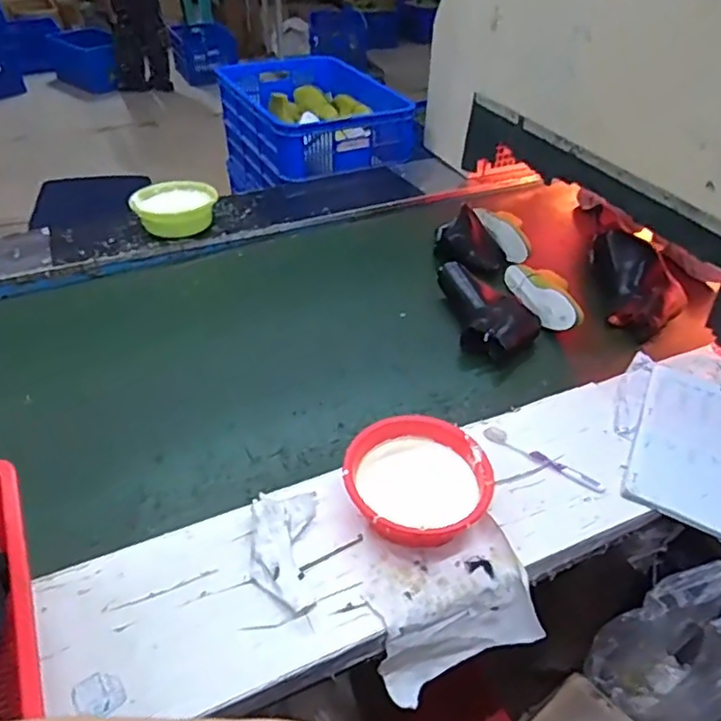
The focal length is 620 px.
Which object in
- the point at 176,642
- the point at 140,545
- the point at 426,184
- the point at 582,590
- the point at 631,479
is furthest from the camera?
the point at 426,184

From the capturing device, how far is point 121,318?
1229mm

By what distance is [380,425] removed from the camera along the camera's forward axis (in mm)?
859

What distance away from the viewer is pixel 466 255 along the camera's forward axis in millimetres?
1377

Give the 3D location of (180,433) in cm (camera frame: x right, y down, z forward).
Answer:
(-28.8, 11.6, 99.1)

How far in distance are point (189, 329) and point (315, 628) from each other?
0.664 m

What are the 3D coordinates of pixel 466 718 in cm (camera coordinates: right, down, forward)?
(22.9, 77.1, 133.6)

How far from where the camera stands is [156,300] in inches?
49.60

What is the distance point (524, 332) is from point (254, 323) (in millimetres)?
543

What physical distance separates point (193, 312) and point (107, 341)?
6.72 inches

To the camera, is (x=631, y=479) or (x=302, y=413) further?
(x=302, y=413)

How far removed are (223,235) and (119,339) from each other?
398mm

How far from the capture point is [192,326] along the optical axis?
3.959 ft

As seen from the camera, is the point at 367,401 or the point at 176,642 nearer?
the point at 176,642

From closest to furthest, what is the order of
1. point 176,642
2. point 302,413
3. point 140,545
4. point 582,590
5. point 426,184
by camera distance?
point 176,642, point 140,545, point 302,413, point 582,590, point 426,184

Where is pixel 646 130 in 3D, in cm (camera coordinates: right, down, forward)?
(52.6, -42.4, 114.2)

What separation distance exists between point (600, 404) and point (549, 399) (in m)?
0.085

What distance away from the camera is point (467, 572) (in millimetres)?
779

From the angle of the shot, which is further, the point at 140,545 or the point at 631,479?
the point at 631,479

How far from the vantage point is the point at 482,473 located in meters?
0.827

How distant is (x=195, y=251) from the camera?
1416 mm

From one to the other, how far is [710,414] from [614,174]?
51.0 cm

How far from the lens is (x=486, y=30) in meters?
1.480
